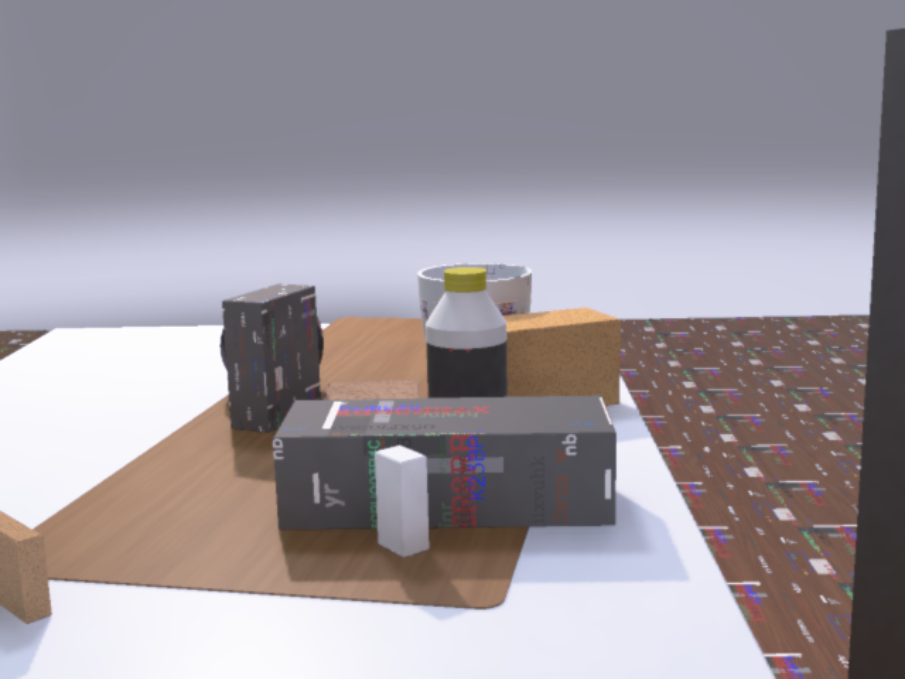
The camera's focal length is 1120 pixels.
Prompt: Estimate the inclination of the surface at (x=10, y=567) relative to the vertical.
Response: 0 deg

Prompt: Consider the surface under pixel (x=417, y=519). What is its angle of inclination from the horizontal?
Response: 90 deg

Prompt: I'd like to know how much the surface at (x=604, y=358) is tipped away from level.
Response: 90 deg

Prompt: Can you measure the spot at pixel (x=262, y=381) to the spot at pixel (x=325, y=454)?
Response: 8 inches

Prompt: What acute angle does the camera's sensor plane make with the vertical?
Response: 13 deg

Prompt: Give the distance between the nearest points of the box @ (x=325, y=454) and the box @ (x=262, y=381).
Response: 5 inches

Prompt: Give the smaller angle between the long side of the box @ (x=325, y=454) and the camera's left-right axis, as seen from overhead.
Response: 1 deg

